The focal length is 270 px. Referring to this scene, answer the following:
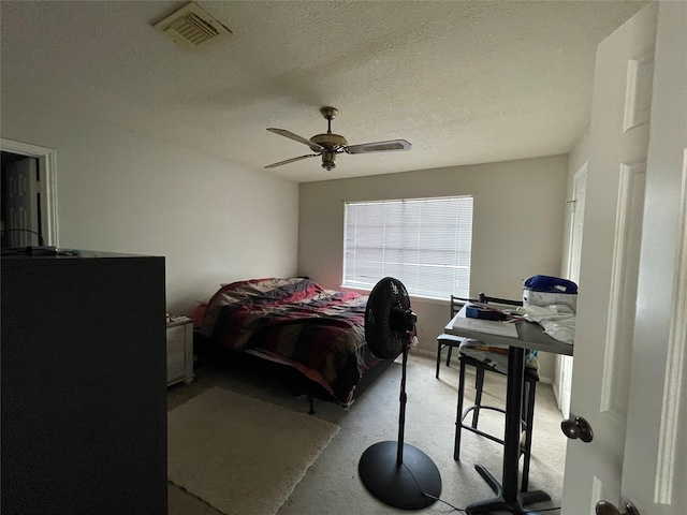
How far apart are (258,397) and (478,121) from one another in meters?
3.00

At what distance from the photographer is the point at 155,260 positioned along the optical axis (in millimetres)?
862

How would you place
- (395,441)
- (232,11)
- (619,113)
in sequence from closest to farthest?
1. (619,113)
2. (232,11)
3. (395,441)

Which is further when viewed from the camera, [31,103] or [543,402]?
[543,402]

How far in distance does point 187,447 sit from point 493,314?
2.14 m

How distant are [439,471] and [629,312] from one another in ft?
5.30

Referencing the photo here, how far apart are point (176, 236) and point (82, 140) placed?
1.11m

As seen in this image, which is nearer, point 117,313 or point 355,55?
point 117,313

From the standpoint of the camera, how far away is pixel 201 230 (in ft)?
10.7

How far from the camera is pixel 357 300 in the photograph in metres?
3.52

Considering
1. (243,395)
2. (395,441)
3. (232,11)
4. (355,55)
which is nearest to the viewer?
(232,11)

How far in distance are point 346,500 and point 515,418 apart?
1.01m

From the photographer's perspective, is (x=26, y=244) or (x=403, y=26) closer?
(x=403, y=26)

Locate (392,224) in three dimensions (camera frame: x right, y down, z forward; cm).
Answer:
(71, -48, 395)

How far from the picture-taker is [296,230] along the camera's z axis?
4680mm

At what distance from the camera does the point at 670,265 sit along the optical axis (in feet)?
1.42

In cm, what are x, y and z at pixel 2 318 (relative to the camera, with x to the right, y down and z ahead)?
(-71, 13, 57)

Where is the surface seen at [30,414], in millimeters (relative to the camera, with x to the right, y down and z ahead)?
(-712, 358, 618)

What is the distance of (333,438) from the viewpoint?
1976 millimetres

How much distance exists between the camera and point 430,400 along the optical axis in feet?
8.20

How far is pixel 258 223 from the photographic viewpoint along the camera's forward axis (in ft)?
13.1

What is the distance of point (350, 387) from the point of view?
2.10m

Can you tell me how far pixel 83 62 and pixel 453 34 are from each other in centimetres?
201
